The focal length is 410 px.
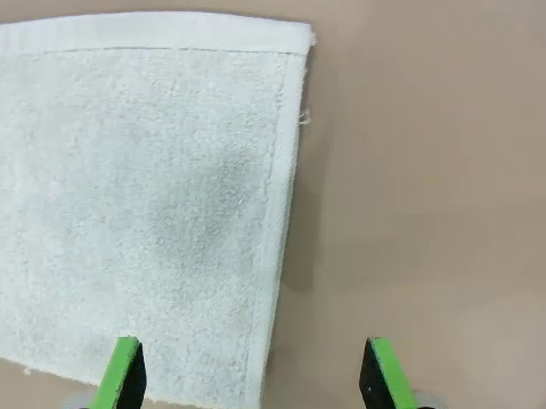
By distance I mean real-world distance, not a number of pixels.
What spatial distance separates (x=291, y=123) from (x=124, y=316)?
0.392 ft

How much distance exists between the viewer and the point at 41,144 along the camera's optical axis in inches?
6.79

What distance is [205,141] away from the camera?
6.64 inches

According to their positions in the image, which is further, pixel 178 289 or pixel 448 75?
pixel 178 289

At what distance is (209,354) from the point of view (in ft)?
0.62

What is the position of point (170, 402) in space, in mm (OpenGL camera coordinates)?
(-54, -105, -197)

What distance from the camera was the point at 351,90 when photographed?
0.16 m

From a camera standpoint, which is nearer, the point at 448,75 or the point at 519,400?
the point at 448,75

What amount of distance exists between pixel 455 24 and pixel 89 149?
0.17 metres

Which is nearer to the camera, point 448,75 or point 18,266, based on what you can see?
point 448,75

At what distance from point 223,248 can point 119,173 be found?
0.188 feet

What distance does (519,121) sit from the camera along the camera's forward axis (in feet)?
0.53

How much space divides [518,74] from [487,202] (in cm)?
6.0

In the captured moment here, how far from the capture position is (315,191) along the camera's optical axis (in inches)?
6.76

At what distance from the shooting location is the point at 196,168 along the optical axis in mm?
172

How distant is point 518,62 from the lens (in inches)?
6.13

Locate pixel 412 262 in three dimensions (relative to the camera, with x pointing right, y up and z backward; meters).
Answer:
(0.062, -0.025, -0.175)

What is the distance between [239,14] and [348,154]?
7.4 cm

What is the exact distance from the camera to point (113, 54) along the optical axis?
0.16m

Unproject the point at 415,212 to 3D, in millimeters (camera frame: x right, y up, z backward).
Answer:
(61, -3, -171)

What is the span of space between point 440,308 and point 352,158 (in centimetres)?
8.1
